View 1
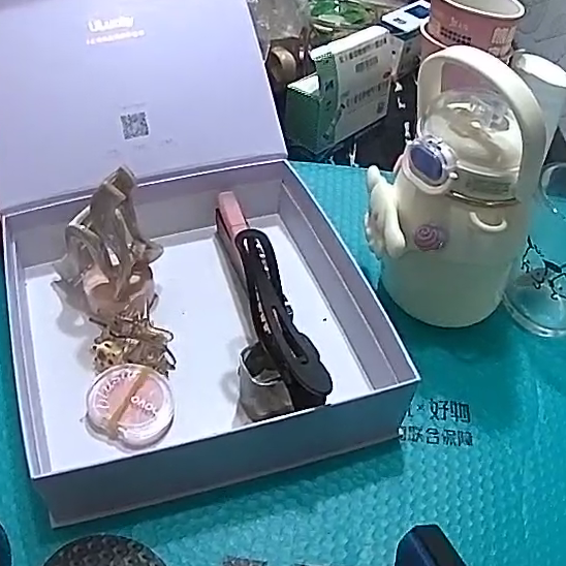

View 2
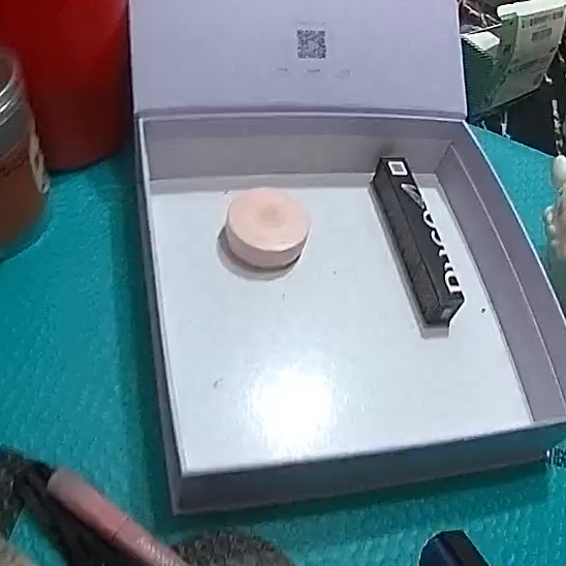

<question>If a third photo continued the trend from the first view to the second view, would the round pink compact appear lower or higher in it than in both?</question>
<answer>higher</answer>
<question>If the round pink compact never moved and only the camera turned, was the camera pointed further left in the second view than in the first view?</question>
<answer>yes</answer>
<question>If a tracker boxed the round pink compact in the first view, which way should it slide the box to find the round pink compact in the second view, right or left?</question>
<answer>right</answer>
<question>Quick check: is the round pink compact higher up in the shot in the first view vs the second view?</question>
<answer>no</answer>
